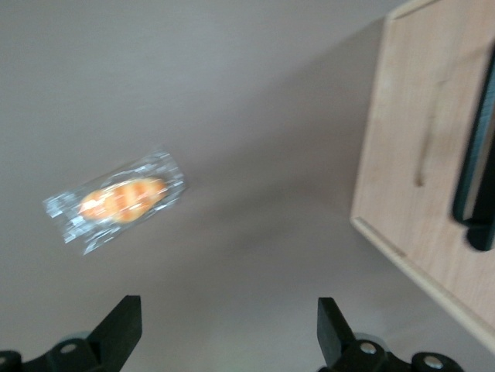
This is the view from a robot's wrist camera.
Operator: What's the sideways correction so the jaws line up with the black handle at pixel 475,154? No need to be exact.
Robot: 0.20 m right
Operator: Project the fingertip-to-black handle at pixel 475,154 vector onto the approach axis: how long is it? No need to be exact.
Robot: approx. 0.09 m
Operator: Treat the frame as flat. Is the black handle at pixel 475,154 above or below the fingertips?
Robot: above
